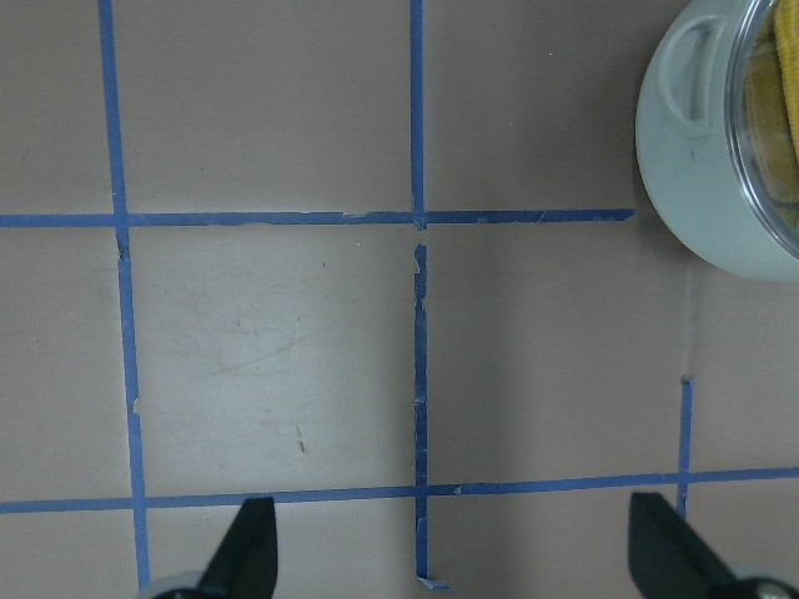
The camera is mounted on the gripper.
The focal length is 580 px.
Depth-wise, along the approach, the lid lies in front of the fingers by 29.1 cm.
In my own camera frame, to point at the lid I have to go up.
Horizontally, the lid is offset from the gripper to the right.
